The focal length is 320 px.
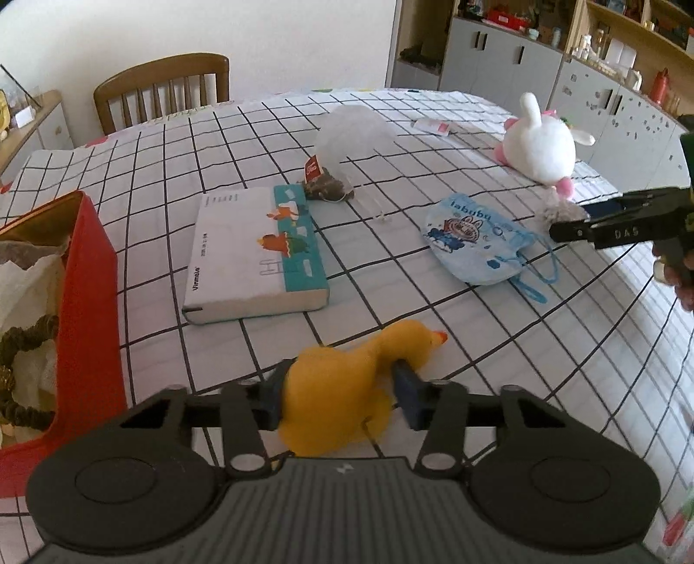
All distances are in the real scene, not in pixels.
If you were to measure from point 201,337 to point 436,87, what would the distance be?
9.390 ft

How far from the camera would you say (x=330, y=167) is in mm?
307

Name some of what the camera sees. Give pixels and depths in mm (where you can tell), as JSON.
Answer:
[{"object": "clear plastic bag", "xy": [356, 129]}, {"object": "yellow rubber duck", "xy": [347, 382], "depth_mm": 128}, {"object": "tea bag", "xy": [325, 186], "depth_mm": 261}, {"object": "tissue pack", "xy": [256, 251], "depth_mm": 194}, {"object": "red box", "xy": [87, 313], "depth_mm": 131}]

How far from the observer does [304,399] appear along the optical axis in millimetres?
119

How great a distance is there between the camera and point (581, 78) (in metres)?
1.244

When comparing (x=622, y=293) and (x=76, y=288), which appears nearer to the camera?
(x=76, y=288)

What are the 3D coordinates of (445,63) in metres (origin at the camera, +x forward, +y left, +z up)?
(2.080, -0.819, 1.824)

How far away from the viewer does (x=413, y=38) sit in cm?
235.2

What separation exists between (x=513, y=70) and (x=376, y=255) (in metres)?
2.314

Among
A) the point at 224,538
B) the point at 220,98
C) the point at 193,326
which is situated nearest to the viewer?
the point at 224,538

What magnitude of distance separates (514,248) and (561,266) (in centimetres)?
6.0

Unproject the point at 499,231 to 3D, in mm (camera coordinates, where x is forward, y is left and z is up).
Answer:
(252, -132, 49)

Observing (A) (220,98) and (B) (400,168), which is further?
(A) (220,98)

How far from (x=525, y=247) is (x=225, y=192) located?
260 millimetres

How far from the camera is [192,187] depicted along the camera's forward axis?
0.276 m

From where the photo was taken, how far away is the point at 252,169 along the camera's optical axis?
29.9 centimetres

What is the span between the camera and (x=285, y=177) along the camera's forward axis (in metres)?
0.293

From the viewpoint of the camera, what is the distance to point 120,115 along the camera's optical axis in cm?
75.3
